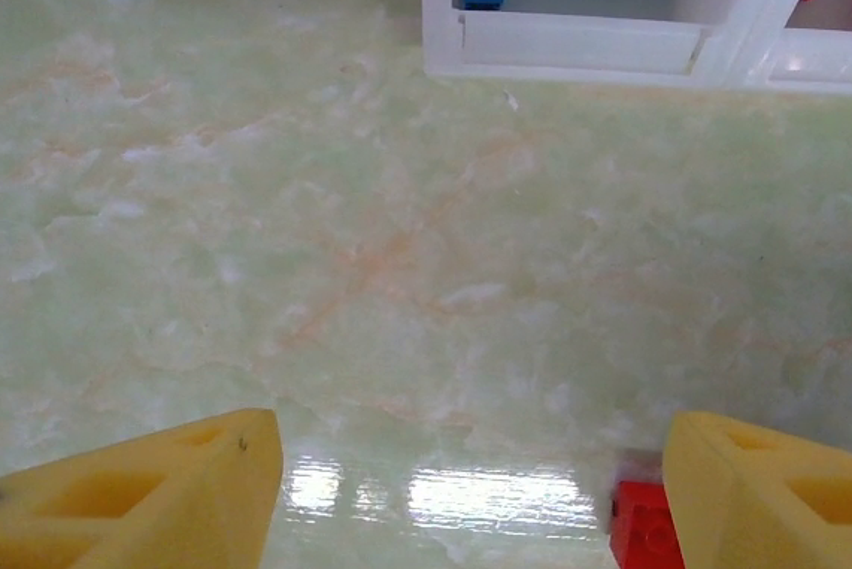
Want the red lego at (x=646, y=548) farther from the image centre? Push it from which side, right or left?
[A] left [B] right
[A]
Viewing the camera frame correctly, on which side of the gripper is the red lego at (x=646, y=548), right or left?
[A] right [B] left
[A]
